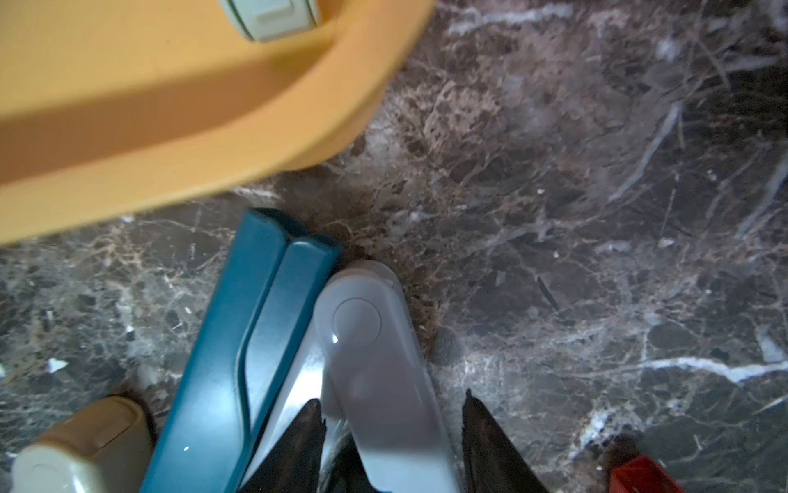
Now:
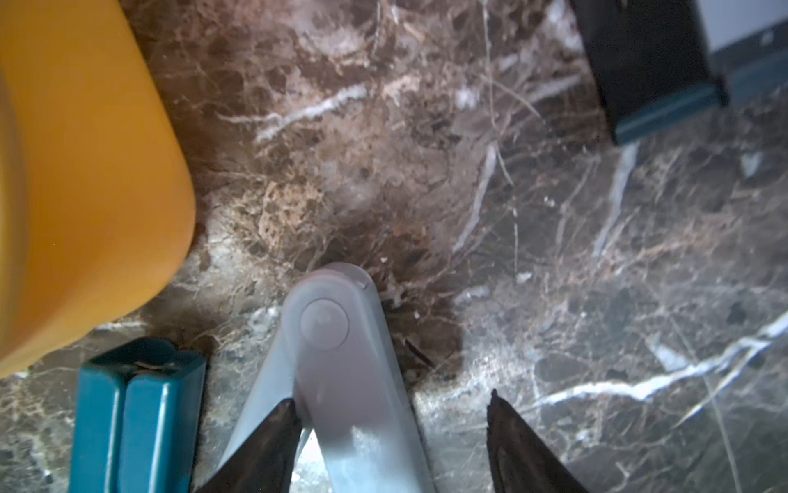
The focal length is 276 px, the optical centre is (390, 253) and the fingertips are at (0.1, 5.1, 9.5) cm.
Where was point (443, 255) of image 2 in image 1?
[598, 202]
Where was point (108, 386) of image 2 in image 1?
[273, 240]
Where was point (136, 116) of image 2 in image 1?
out of view
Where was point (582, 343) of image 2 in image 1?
[699, 318]
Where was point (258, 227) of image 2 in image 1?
[424, 124]
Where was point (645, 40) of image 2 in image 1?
out of view
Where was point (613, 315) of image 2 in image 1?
[734, 299]
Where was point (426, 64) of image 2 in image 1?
[639, 3]
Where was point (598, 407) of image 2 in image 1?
[694, 381]
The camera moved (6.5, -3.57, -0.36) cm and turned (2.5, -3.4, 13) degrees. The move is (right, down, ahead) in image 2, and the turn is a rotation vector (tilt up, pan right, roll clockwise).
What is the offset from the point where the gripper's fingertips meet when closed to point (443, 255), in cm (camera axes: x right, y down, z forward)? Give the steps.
In image 1: (598, 202)
Lens distortion: small
Corrected for the turn = (598, 202) rotated by (-2.5, 3.4, -13) degrees = (606, 163)
Disparity in x = 606 - 443 = 163 px
Pixels from centre = 606 - 390 = 216 px
Depth = (focal length * move right - pixels from centre * move ahead) / disparity = (276 * 6.5 - 216 * (-0.36)) / 163 = (1794 - (-77.76)) / 163 = 1871.76 / 163 = 11.5 cm
Right of the camera = (x - centre x) * depth / focal length = (443 - 390) * 11.5 / 276 = 2.2 cm
Down from the camera = (y - centre y) * depth / focal length = (255 - 253) * 11.5 / 276 = 0.1 cm
Offset = (right, down, depth) - fingertips = (2.2, 0.1, 11.5) - (0.1, 5.1, 9.5) = (2.1, -5.0, 2.0) cm
Would closing now pinch that exact spot? no
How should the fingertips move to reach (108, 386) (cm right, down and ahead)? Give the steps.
In image 1: (273, 240)
Lens distortion: small
Corrected for the turn = (273, 240) rotated by (-2.5, 3.4, -13) degrees = (293, 276)
Disparity in x = 293 - 108 = 185 px
Pixels from centre = 293 - 390 = -97 px
Depth = (focal length * move right - pixels from centre * move ahead) / disparity = (276 * 6.5 - (-97) * (-0.36)) / 185 = (1794 - 34.92) / 185 = 1759.08 / 185 = 9.5 cm
Right of the camera ≈ -9.7 cm
Down from the camera ≈ 4.3 cm
Offset = (right, down, depth) - fingertips = (-9.7, 4.3, 9.5) - (0.1, 5.1, 9.5) = (-9.8, -0.8, 0.0) cm
Would closing now pinch that exact spot? no
